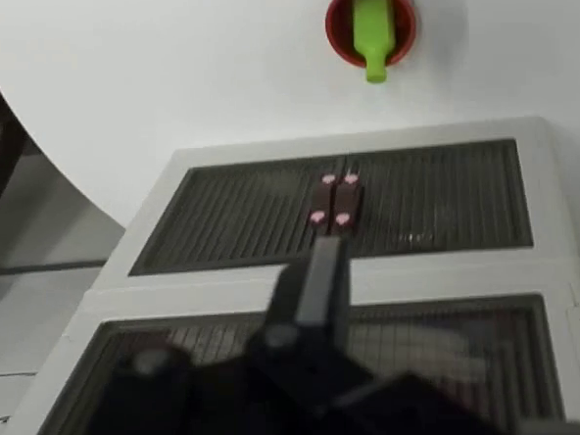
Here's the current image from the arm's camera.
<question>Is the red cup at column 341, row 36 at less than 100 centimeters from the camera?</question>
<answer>yes</answer>
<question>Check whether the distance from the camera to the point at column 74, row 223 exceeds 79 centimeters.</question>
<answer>yes</answer>
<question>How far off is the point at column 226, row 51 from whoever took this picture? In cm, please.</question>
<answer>83.8 centimeters</answer>
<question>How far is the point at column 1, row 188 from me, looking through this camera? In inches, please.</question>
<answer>62.0 inches</answer>
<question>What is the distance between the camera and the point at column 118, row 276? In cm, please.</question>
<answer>75.5 centimeters</answer>
